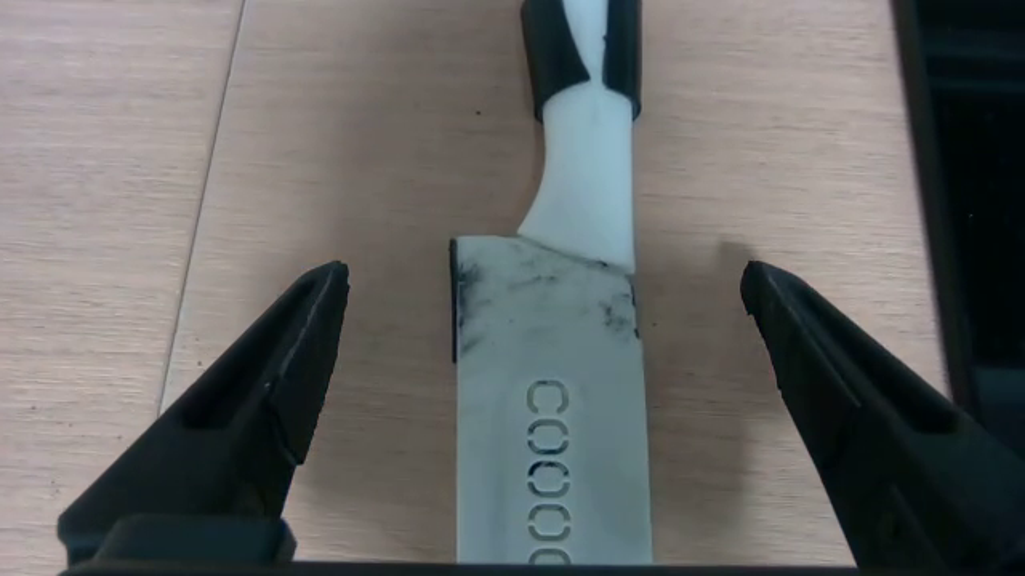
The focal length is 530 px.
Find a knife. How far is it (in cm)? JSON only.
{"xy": [553, 498], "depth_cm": 11.2}
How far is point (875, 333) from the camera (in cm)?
13.6
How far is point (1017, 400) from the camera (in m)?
0.128
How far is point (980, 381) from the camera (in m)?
0.130
